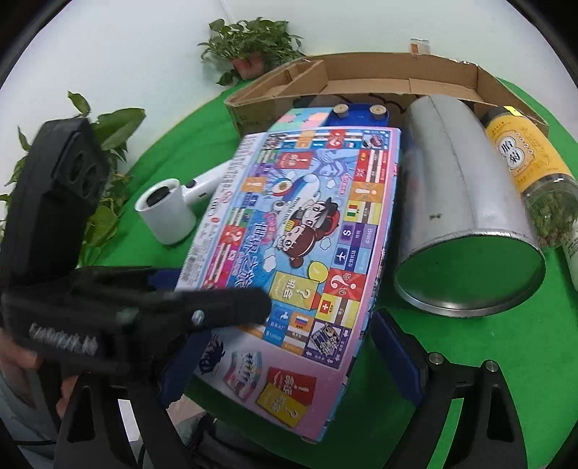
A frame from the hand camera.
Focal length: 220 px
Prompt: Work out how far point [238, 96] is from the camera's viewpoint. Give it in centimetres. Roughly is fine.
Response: Roughly 28cm.

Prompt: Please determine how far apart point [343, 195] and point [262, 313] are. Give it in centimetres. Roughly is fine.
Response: About 8cm.

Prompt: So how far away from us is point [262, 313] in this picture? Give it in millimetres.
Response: 108mm.

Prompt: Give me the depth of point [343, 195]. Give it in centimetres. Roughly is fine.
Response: I'd say 12cm.

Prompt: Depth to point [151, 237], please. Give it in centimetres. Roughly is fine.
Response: Estimated at 25cm.

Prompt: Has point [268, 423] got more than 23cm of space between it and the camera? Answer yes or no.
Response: no

